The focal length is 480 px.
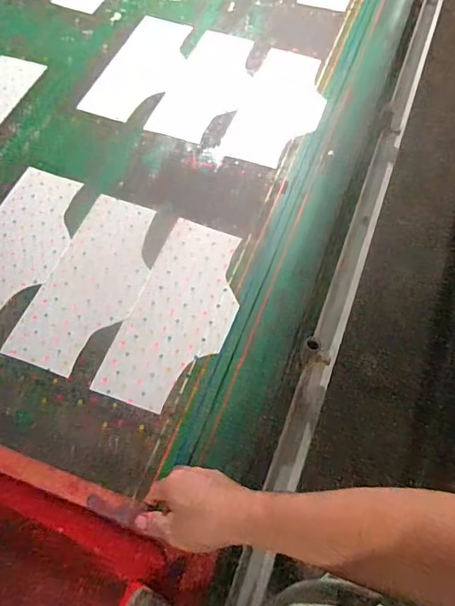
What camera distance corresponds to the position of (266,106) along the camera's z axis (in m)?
0.925

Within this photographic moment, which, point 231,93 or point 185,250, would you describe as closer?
point 185,250

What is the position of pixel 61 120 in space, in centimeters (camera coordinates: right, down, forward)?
(-32.6, -35.9, 92.3)

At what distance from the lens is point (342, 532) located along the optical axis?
42.4 cm

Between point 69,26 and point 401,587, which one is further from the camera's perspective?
point 69,26

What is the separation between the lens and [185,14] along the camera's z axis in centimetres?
106.8

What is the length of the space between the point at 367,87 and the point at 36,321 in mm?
765

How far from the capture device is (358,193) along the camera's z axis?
2.687 feet

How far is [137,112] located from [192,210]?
27.7 cm

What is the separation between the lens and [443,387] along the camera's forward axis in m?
1.626

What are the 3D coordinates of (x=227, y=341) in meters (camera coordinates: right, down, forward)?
(0.001, 0.056, 0.708)

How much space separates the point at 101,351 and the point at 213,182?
13.97 inches

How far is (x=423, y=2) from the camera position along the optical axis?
106.3 cm

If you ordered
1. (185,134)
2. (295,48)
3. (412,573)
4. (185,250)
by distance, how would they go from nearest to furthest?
(412,573)
(185,250)
(185,134)
(295,48)

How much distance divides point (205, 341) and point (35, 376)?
247 millimetres

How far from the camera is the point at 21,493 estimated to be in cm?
62.1

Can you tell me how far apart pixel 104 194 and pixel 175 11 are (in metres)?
0.556

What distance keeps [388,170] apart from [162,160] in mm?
414

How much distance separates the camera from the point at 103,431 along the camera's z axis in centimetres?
65.9

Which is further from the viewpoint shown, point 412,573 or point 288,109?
point 288,109

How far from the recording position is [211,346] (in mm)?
704

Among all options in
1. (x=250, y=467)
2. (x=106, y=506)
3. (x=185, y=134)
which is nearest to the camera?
(x=106, y=506)

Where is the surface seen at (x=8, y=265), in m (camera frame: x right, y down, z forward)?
(-0.353, -0.062, 0.774)
